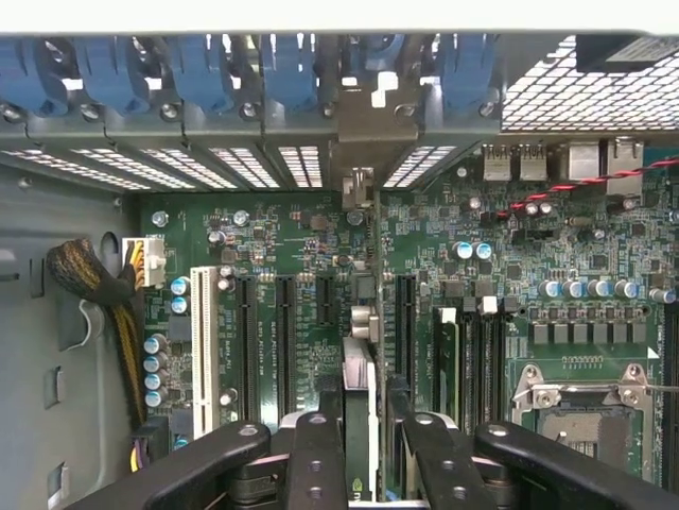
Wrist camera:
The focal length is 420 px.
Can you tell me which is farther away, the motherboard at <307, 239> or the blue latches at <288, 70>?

I'd go with the motherboard.

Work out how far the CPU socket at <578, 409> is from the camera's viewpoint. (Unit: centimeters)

It's 21.7 cm away.

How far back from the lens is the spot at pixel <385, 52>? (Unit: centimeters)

Around 9.8 cm.

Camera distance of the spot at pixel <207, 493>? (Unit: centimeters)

Depth: 8.6 cm.

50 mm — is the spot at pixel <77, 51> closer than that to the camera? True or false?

false

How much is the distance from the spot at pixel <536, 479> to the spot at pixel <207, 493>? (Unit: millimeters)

roughly 70 mm

